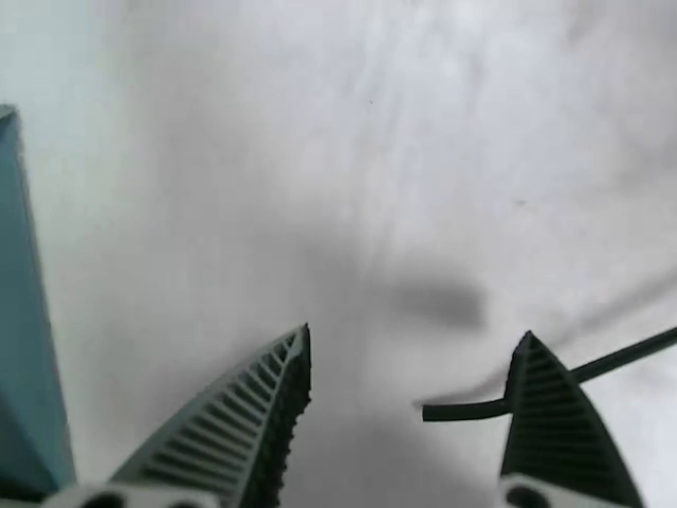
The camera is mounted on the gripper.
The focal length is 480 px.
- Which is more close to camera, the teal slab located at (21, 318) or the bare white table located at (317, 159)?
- The bare white table sits closer.
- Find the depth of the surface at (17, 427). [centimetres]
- Estimated at 16.7 cm.
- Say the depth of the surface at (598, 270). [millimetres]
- Somewhere near 127 mm.
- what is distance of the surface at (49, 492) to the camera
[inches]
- I'd estimate 6.7 in.
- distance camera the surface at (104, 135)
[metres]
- Around 0.158 m.
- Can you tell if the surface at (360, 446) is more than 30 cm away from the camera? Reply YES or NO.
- NO
